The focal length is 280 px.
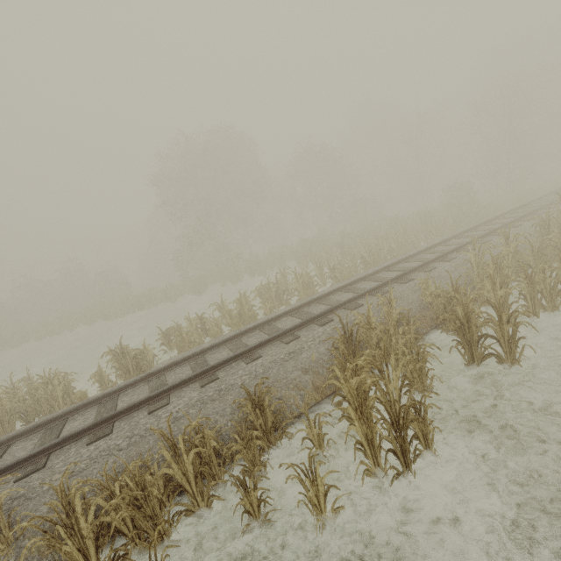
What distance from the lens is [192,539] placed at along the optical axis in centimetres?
445

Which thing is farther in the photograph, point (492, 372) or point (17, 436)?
point (17, 436)

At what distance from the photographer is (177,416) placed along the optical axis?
240 inches

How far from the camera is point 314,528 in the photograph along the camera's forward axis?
4.05 m

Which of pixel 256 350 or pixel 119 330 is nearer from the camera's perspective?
pixel 256 350

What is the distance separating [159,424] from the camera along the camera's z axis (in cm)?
598

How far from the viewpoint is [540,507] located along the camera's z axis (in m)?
3.48

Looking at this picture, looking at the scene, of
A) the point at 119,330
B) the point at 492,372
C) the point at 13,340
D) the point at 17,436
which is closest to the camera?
the point at 492,372

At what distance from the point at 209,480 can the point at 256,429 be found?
1.07 m

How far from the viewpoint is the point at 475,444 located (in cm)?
452

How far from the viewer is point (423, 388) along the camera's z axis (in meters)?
5.57

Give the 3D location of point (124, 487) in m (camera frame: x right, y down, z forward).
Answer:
(-2.47, 3.28, 4.43)

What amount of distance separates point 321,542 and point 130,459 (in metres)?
3.66

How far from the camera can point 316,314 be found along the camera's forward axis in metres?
8.72

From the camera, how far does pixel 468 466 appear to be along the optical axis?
13.9 feet

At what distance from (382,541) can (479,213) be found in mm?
20610

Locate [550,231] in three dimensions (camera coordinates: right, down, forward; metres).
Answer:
(9.01, -1.62, 9.34)

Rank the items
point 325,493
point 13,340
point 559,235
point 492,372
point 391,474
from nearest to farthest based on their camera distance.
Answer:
1. point 325,493
2. point 391,474
3. point 492,372
4. point 559,235
5. point 13,340

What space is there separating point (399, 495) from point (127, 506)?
3.86 meters

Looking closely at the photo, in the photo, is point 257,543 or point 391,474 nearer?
point 257,543
